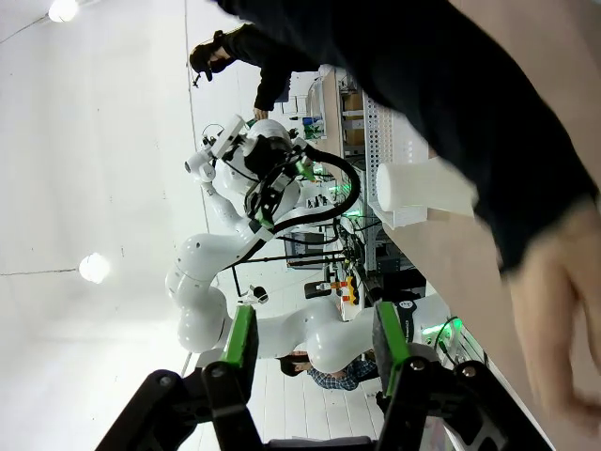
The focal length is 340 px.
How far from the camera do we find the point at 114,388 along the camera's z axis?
3081 mm

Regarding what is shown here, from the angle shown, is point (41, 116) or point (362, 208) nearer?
point (362, 208)

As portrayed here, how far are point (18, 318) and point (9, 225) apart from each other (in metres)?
1.397

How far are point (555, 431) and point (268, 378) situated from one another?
11.233ft

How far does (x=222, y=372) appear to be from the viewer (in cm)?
10.1

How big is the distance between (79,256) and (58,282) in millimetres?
559

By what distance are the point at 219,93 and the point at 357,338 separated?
3623 millimetres

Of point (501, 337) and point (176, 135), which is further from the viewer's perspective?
point (176, 135)

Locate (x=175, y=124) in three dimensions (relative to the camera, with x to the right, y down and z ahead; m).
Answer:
(-1.545, -1.283, 3.777)

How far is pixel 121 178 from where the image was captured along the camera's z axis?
3.928 m

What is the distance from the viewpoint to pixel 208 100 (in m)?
3.706

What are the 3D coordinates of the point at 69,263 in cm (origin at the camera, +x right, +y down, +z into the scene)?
(-347.8, 49.1, 422.7)

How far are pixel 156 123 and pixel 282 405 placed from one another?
11.432 feet

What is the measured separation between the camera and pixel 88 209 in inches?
157.79

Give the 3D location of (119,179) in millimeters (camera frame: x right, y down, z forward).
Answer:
(-2372, -657, 3932)

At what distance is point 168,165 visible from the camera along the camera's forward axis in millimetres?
3947

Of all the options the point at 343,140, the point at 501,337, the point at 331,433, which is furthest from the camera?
the point at 331,433

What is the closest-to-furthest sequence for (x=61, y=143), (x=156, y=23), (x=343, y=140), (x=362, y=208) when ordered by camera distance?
1. (x=343, y=140)
2. (x=362, y=208)
3. (x=156, y=23)
4. (x=61, y=143)

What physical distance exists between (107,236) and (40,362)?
2006 mm

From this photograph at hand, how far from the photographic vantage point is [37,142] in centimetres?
351.6

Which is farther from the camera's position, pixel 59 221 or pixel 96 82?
pixel 59 221

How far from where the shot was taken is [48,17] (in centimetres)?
294.7

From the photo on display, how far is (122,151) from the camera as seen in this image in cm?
381.1
